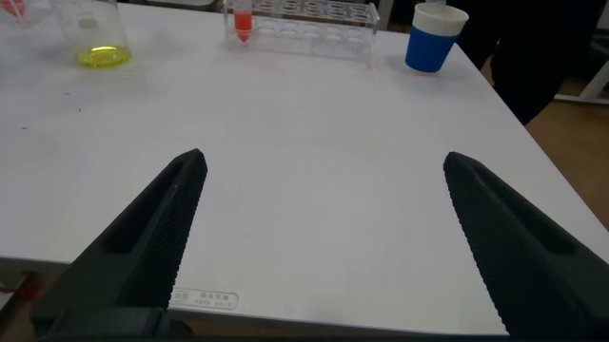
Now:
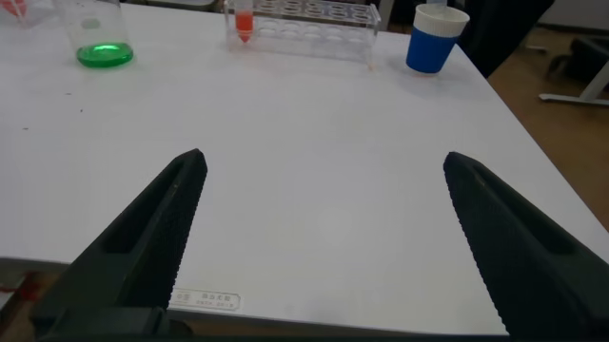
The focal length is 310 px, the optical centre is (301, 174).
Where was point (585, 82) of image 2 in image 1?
[585, 81]
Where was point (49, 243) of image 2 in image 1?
[47, 243]
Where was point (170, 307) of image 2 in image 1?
[170, 306]
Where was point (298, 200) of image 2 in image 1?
[297, 200]
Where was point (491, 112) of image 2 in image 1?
[491, 111]
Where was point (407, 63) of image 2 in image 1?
[407, 62]
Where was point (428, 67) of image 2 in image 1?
[428, 67]
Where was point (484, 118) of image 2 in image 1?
[484, 117]
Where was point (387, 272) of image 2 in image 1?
[386, 271]
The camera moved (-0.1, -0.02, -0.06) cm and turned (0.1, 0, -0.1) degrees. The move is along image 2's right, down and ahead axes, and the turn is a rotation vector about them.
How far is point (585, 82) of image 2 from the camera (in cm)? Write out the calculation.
In image 1: (585, 81)
Lens distortion: small
With the camera's turn undone = (585, 81) rotated by (-0.1, 0, 0.1) degrees = (585, 82)
Shift in x = 585 - 585 = 0 px, too small to triangulate
Estimated depth ≈ 227.2 cm
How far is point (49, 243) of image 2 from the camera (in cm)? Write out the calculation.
In image 1: (47, 243)
Lens distortion: small
With the camera's turn undone = (47, 243) rotated by (-0.1, 0, 0.1) degrees = (47, 243)
Shift in x = 47 - 49 = -2 px, too small to triangulate
Estimated depth ≈ 23.7 cm
